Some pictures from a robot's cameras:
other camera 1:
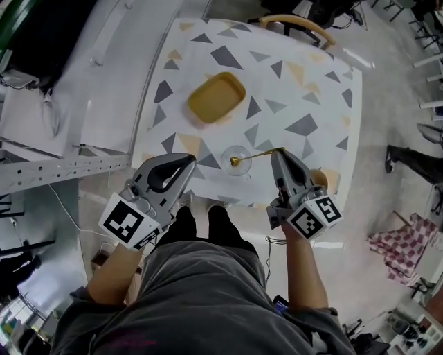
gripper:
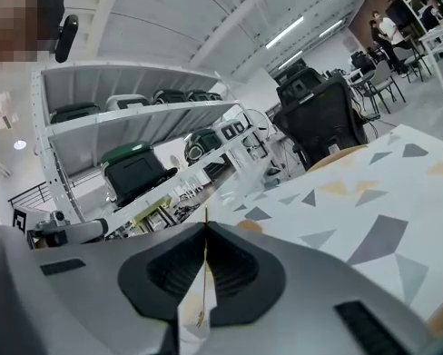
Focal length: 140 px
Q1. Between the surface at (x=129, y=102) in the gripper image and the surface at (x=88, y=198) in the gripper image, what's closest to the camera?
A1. The surface at (x=129, y=102) in the gripper image is in front.

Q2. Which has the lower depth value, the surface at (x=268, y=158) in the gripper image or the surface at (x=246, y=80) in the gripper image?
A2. That's the surface at (x=268, y=158) in the gripper image.

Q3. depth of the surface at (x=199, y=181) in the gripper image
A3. That's 4.25 m.

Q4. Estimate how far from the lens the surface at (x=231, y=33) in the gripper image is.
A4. It's about 1.89 m away.

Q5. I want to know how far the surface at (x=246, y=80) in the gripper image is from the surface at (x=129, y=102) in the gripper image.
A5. They're about 5.15 m apart.

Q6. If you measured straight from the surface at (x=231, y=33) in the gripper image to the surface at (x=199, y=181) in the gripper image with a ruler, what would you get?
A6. ~3.99 m

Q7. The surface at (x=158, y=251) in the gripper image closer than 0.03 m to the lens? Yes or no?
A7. no

